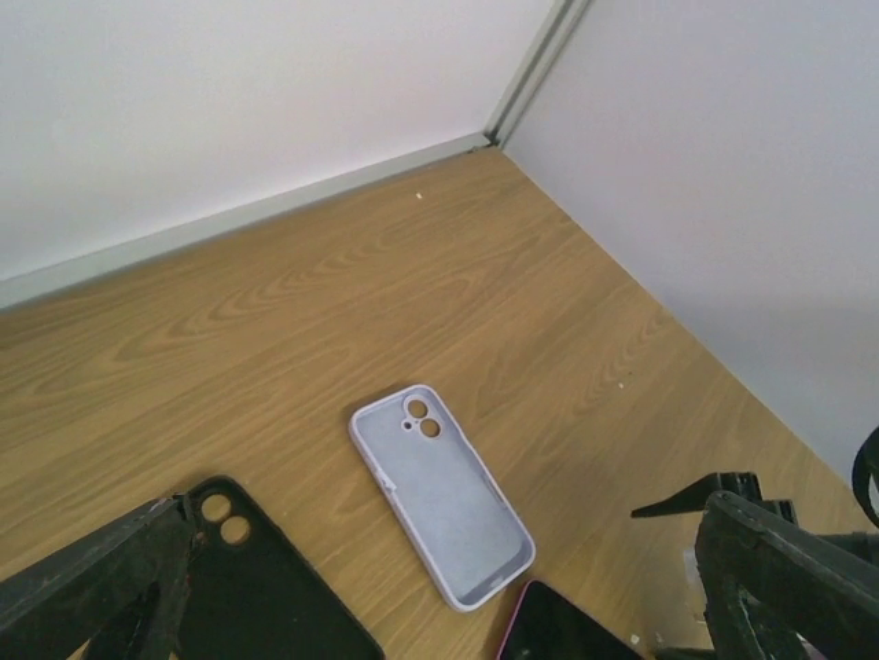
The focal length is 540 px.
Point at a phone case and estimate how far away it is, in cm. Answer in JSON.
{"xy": [464, 530], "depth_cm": 37.1}
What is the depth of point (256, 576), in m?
0.301
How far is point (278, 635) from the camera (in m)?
0.290
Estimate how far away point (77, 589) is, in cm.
6.7
